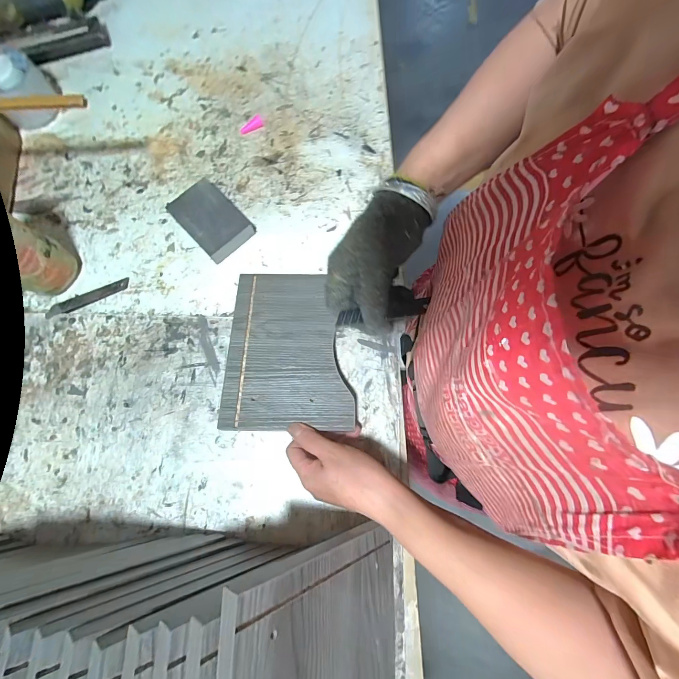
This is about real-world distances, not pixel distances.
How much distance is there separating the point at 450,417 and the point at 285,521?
25.0 cm

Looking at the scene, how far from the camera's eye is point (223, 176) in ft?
1.547

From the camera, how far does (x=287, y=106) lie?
1.636 feet

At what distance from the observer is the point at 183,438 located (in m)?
0.373

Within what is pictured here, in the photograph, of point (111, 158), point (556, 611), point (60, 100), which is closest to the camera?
point (556, 611)

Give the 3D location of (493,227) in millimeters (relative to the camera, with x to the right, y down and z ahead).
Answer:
(94, -69, 199)

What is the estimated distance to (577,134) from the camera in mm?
158

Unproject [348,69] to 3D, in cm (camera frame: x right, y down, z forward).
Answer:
(1.4, -41.9, 50.5)

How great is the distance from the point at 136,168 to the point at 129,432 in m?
0.380

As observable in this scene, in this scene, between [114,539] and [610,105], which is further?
[114,539]

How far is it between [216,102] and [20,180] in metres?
0.310

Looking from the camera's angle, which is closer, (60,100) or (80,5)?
(60,100)

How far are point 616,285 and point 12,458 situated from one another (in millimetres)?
568

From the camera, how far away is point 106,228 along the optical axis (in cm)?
45.3

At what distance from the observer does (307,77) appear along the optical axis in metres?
0.506

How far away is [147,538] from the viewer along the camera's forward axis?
0.346 metres

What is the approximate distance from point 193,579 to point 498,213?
1.183 ft

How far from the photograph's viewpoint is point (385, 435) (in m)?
0.375

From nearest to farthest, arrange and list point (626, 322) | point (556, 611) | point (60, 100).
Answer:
point (626, 322)
point (556, 611)
point (60, 100)

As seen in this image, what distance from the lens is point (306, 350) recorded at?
374 mm

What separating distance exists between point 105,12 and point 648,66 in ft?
2.589

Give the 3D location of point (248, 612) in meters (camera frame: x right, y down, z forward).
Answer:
(-0.058, 0.174, 0.206)

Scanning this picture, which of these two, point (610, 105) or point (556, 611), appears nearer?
point (610, 105)
